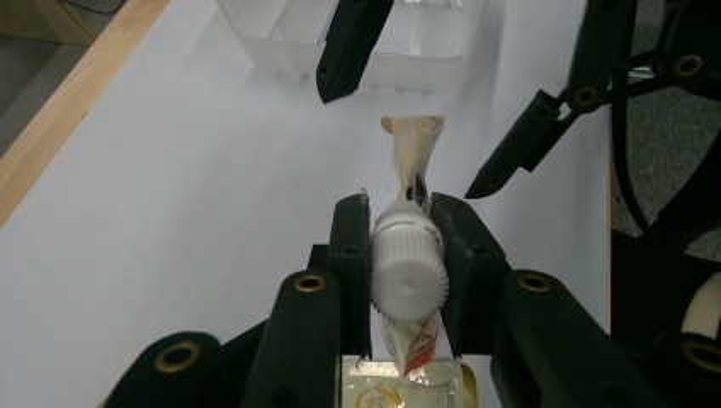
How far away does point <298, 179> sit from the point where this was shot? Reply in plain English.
Point <298, 179> is at a depth of 12.5 inches.
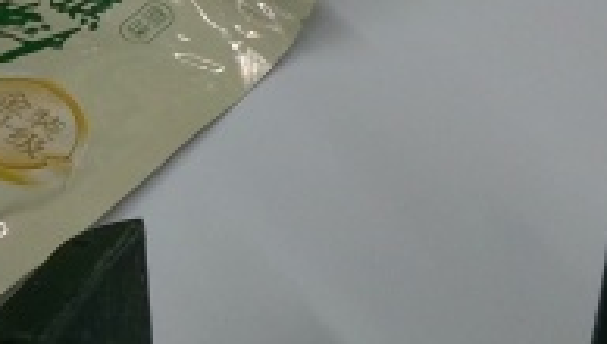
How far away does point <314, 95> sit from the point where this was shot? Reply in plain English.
Point <314, 95> is at a depth of 7.5 inches.
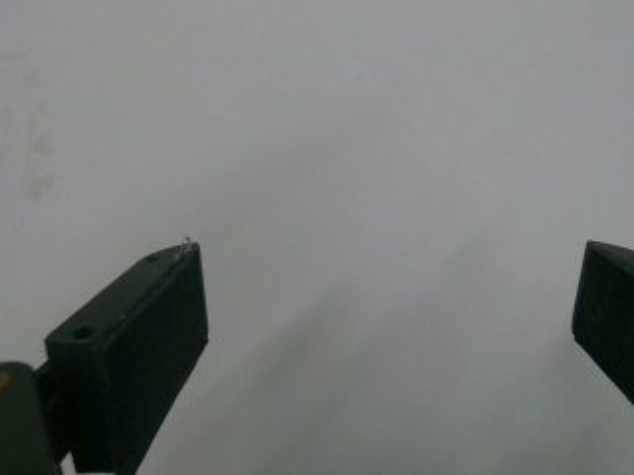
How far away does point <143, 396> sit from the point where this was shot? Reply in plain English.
Point <143, 396> is at a depth of 2.9 inches.
